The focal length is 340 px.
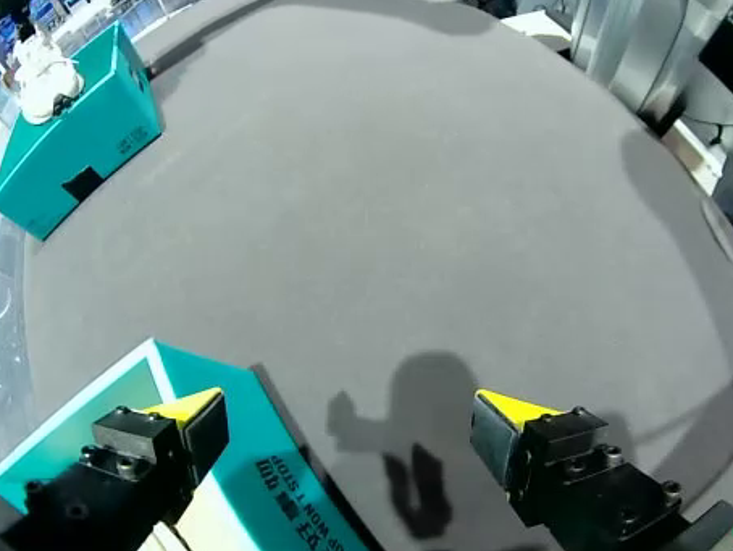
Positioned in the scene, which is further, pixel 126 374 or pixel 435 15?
pixel 435 15

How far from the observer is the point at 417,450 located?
251 mm

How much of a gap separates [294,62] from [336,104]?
14.4 cm

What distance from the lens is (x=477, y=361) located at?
0.893 ft

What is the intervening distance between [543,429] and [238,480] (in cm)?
15.1

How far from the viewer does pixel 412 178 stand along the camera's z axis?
344mm

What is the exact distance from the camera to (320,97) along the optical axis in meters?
0.409

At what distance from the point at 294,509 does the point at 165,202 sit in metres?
0.375

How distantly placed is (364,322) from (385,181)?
0.148 meters

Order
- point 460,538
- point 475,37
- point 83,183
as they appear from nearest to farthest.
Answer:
point 460,538 → point 83,183 → point 475,37

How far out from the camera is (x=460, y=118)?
1.216 ft

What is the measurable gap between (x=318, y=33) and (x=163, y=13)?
240.5 cm

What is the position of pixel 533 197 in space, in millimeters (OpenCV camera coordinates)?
(175, -81, 322)

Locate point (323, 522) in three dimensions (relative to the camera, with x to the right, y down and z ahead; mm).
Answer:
(-30, 173, 192)

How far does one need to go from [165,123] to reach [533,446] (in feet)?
1.937

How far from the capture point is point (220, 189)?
0.368m

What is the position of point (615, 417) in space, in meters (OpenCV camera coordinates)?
(0.231, 0.132, 0.234)

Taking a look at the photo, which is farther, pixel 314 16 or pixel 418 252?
pixel 314 16

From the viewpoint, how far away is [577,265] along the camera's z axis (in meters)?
0.291

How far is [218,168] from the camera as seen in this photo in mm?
381

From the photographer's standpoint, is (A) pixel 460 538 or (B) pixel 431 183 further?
(B) pixel 431 183

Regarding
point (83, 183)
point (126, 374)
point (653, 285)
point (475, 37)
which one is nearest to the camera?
point (126, 374)

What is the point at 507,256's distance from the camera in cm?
30.3
